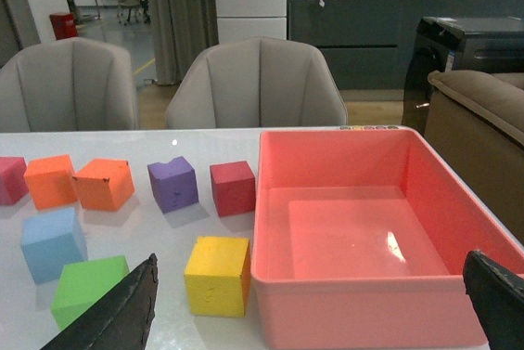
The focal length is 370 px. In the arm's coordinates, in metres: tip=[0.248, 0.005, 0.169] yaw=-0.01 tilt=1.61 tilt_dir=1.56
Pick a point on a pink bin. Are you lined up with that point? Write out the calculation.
Pink bin: at (363, 316)
Going straight down, the gripper lands: below the image
Error right in the image ≈ 0.073 m
Error up in the image ≈ 0.159 m
Image right, in the arm's axes = (cos(yaw), sin(yaw)) = (cos(-0.01), sin(-0.01)) = (1.000, -0.010)
Image up, in the arm's axes = (-sin(yaw), cos(yaw)) = (0.010, 1.000)
Move = error right × image right + error up × image up = 0.073 × (1.000, -0.010) + 0.159 × (0.010, 1.000) = (0.075, 0.158) m
New position = tip + move = (0.248, 0.005) + (0.075, 0.158) = (0.323, 0.163) m
Length of the move = √(0.075² + 0.158²) = 0.175 m
Lined up (within 0.02 m)? 0.175 ≥ 0.02, so no
